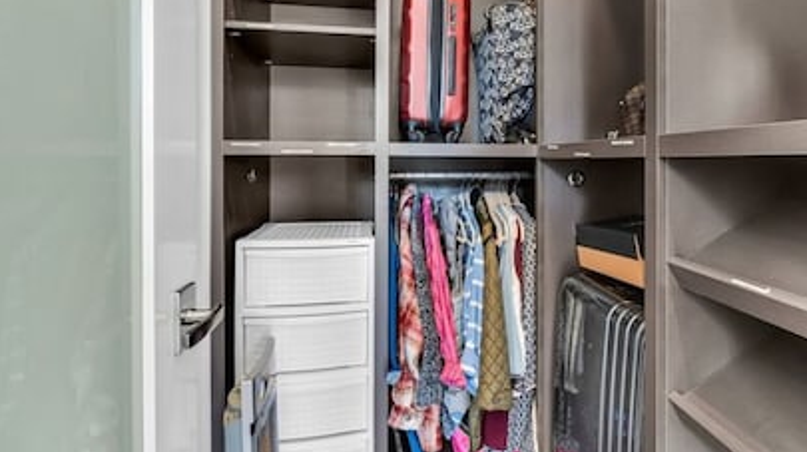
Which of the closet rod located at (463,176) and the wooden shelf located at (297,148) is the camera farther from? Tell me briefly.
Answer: It's the closet rod.
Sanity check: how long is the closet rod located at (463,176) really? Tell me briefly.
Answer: My estimate is 0.50m.
